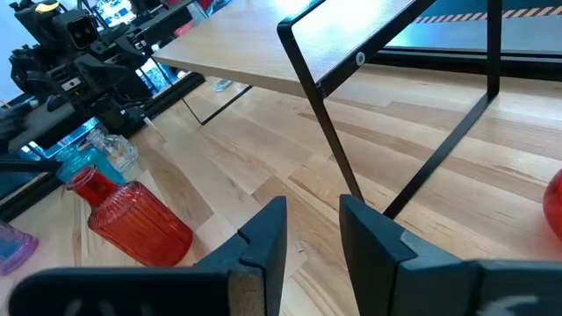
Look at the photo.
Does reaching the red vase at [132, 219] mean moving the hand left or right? left
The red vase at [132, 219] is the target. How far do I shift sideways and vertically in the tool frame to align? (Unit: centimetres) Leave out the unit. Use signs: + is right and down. -15.7, 9.3
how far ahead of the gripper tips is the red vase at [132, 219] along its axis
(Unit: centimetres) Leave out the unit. 13.5
